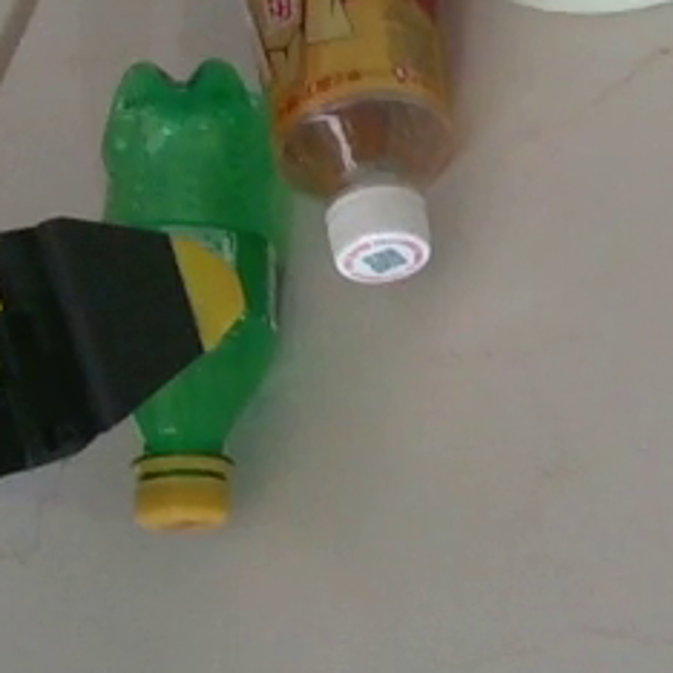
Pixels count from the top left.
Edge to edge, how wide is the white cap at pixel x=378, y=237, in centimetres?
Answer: 2.8 centimetres
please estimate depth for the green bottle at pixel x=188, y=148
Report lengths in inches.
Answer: 15.3 inches
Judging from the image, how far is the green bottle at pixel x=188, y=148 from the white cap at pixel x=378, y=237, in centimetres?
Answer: 9.7 centimetres
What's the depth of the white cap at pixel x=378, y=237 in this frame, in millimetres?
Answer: 330 millimetres
